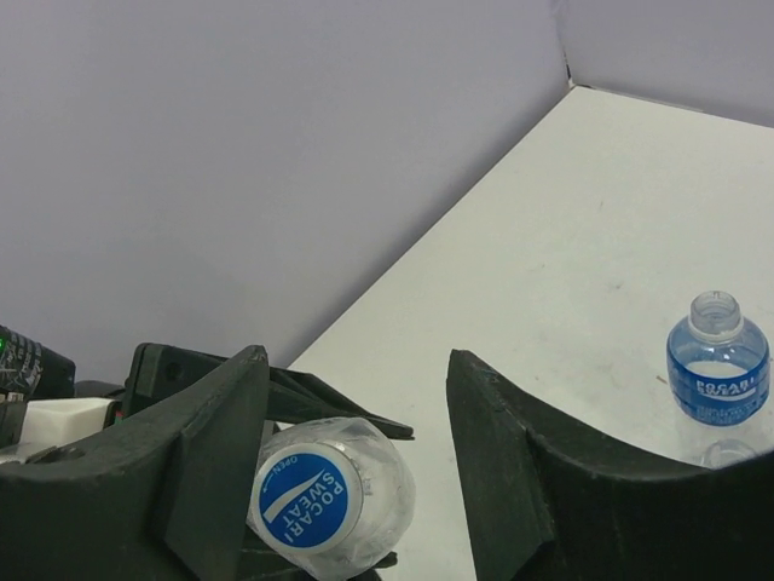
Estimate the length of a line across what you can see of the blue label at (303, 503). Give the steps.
Physical size ≈ 2.6 cm
Endpoints: (303, 453), (303, 547)
Apparent size = 547 - 453 = 94 px
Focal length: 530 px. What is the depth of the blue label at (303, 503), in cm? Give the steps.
Depth = focal length × physical size / apparent size = 530 × 2.6 / 94 = 14.7 cm
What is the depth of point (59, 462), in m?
0.067
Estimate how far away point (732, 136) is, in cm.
65.3
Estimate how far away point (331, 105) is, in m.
0.633
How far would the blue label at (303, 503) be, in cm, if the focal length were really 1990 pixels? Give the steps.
Depth = focal length × physical size / apparent size = 1990 × 2.6 / 94 = 55.0 cm
